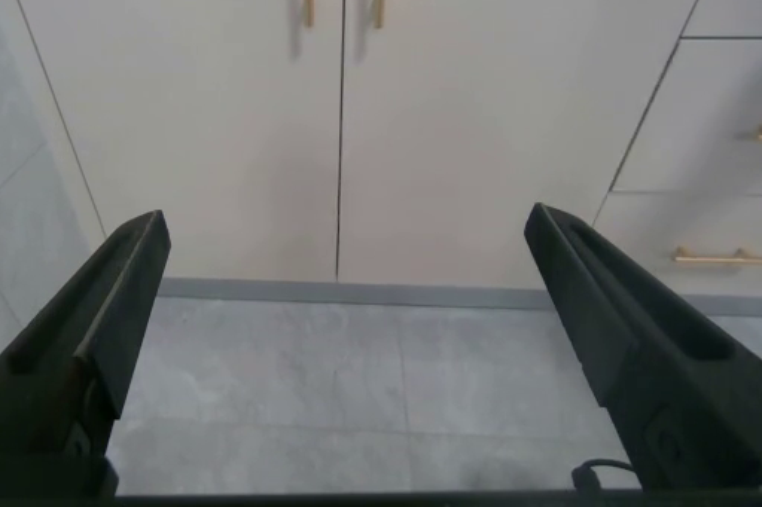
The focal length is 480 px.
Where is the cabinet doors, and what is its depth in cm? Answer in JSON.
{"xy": [212, 107], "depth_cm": 65.1}
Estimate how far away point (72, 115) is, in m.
0.664
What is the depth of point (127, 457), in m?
0.732
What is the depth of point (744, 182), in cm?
70.5
